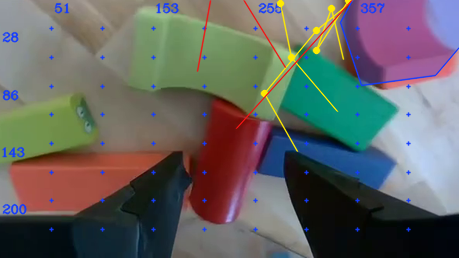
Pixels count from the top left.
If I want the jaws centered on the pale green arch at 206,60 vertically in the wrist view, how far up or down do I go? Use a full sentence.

The gripper-frame vertical offset from the gripper line to the pale green arch at 206,60 comes out to 4.3 centimetres up.

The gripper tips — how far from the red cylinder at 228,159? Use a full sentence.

The separation between the fingertips and the red cylinder at 228,159 measures 0.8 centimetres.

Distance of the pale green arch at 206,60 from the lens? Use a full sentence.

The range from the camera to the pale green arch at 206,60 is 10.0 centimetres.

